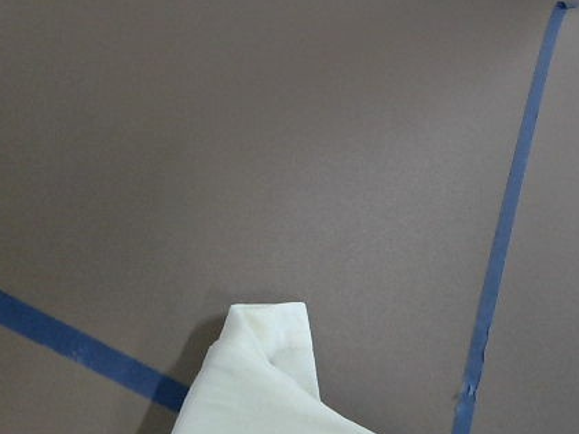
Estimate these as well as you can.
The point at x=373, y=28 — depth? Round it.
35 cm
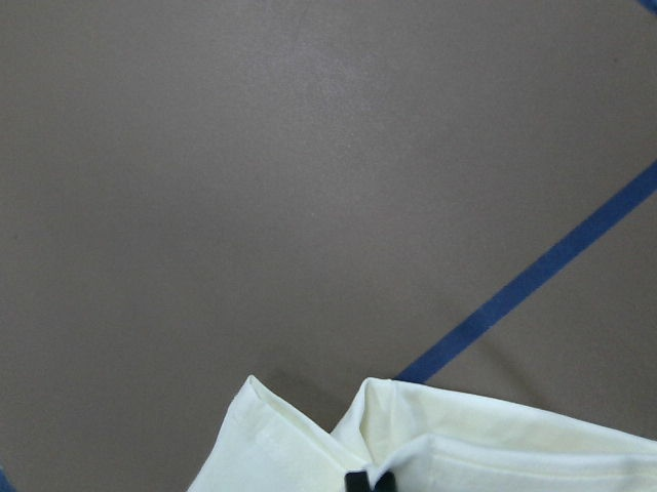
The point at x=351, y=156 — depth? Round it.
24 cm
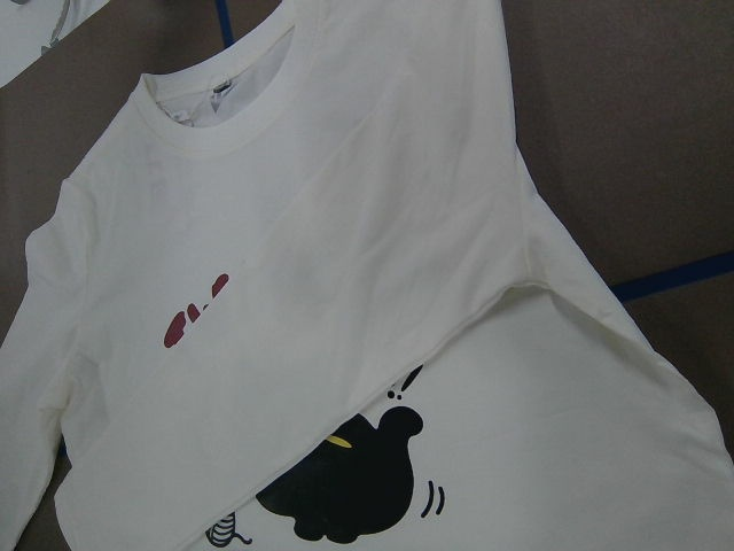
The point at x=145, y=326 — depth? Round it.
44 cm
